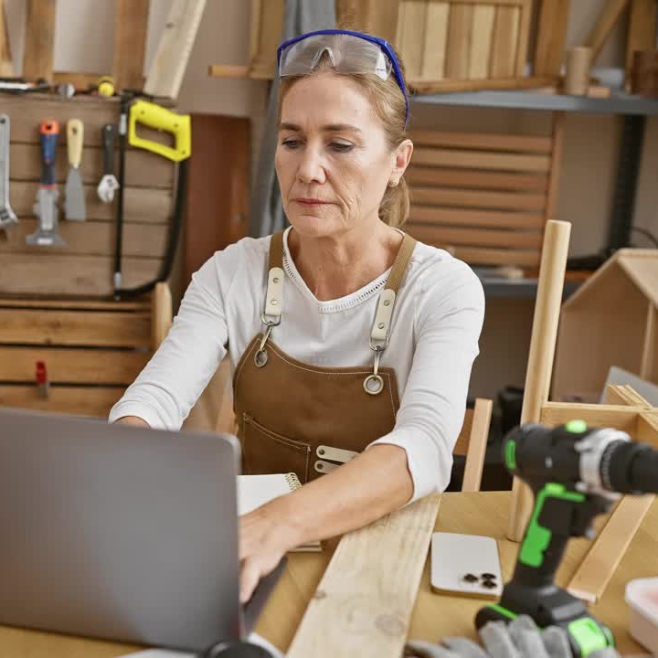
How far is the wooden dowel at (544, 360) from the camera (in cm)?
115.3
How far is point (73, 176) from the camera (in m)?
2.576
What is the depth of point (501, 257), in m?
3.027
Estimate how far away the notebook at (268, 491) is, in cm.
126.4
